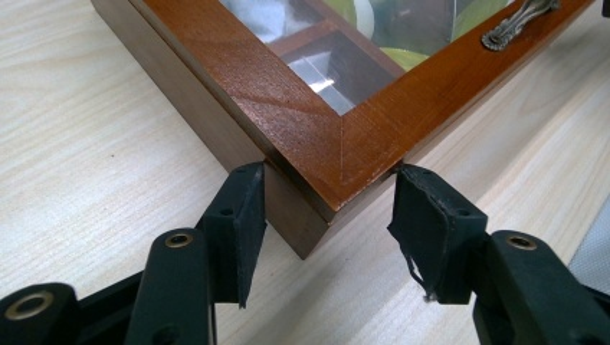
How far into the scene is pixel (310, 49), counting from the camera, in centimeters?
About 12.5 cm.
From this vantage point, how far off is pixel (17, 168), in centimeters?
13.5 cm, roughly.
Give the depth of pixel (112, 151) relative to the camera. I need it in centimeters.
Estimated at 14.6 cm.
